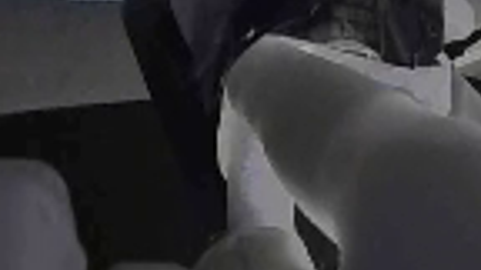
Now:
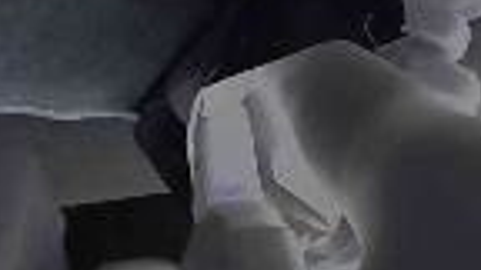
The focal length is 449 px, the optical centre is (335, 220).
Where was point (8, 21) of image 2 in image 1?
out of view
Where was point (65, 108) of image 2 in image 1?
out of view
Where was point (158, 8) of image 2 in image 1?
out of view
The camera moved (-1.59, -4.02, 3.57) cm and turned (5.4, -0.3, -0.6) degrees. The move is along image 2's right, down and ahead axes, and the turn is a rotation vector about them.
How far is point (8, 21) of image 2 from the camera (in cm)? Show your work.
In image 1: out of view, so can't triangulate
Estimated depth ~ 10.6 cm
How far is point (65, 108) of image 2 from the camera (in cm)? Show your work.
In image 1: out of view, so can't triangulate
Estimated depth ~ 16.9 cm
